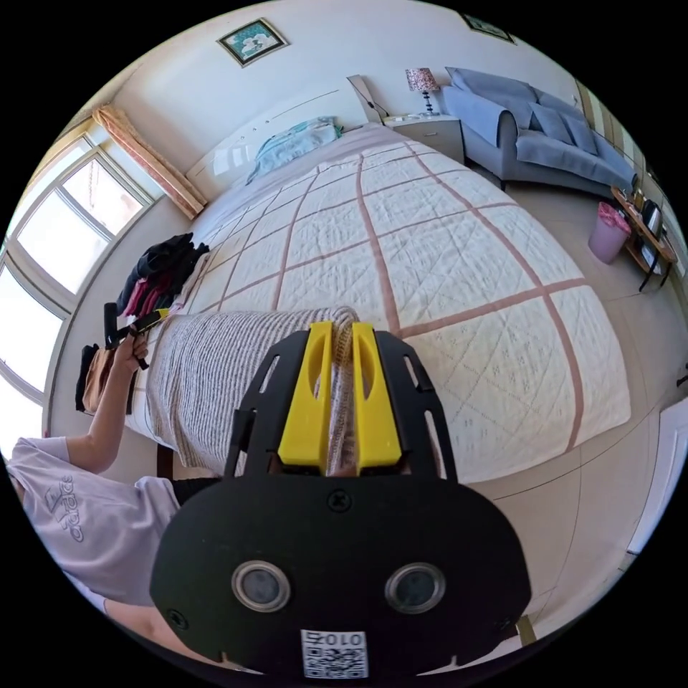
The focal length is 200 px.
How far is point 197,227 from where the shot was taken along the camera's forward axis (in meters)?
1.198

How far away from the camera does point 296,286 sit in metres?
0.315

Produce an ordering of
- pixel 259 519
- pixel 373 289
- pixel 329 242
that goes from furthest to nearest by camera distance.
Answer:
pixel 329 242
pixel 373 289
pixel 259 519

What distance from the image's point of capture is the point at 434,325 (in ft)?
0.627

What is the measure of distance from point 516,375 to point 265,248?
532 millimetres

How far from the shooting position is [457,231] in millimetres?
231

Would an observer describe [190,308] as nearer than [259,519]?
No

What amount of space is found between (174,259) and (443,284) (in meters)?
0.771

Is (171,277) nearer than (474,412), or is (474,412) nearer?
(474,412)

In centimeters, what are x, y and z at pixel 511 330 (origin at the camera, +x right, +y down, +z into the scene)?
(16.4, -2.0, 15.4)

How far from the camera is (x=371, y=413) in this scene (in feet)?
0.237

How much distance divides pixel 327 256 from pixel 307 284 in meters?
0.067

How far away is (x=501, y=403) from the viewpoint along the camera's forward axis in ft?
0.463

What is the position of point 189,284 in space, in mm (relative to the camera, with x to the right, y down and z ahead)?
(-521, -223, 537)

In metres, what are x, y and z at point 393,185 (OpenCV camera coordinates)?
(0.112, -0.371, 0.352)

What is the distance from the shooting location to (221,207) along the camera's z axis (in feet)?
3.701

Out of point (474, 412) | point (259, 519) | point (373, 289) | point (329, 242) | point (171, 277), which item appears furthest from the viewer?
point (171, 277)

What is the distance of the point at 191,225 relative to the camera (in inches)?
56.42

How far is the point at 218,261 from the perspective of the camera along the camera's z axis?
54.5 cm

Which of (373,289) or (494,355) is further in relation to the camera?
(373,289)

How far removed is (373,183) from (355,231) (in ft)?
0.694

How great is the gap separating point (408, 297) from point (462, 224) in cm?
16.5

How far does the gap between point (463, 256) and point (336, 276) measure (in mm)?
180
